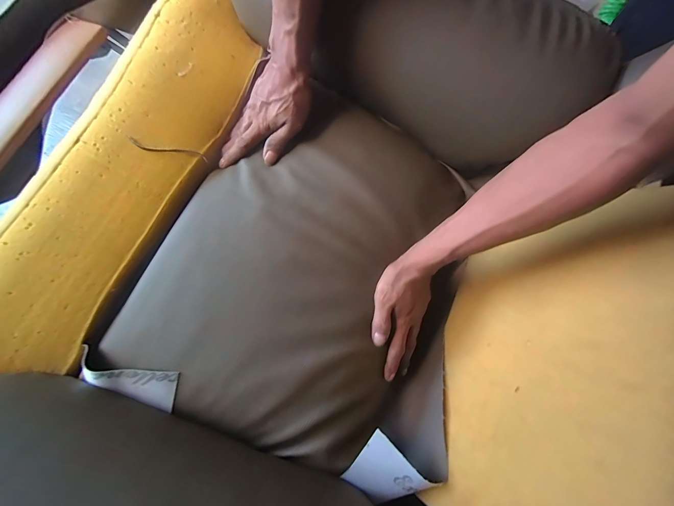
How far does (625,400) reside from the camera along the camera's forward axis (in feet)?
0.97

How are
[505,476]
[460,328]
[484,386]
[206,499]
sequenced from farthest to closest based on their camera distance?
[460,328] → [484,386] → [505,476] → [206,499]

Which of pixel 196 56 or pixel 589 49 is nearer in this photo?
pixel 589 49

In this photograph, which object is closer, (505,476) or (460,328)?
(505,476)

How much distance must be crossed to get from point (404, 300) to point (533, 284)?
0.18 meters

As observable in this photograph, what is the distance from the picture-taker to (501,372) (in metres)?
0.40

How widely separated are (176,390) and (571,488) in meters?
0.42

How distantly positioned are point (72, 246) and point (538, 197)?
510 millimetres

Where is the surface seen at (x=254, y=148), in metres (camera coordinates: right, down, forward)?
(-0.117, -0.146, 0.437)

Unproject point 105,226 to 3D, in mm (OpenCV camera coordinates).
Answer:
(-279, -32, 376)

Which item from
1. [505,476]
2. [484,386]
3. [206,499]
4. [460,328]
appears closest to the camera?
[206,499]

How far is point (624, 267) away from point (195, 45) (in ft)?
2.01

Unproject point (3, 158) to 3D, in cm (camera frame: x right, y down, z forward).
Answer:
(-46.8, -13.2, 43.7)

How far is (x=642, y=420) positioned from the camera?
281 millimetres

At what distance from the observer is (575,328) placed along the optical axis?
0.36 meters

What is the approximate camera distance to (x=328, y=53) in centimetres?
42.0

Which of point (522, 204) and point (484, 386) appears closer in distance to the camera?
point (522, 204)

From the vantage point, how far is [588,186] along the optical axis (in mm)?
276

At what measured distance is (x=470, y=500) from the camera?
35.9 centimetres

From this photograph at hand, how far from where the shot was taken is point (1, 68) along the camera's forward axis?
1.623 ft

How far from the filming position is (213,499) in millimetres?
289

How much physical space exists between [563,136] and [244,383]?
0.43 meters

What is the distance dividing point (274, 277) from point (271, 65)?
27.1 cm
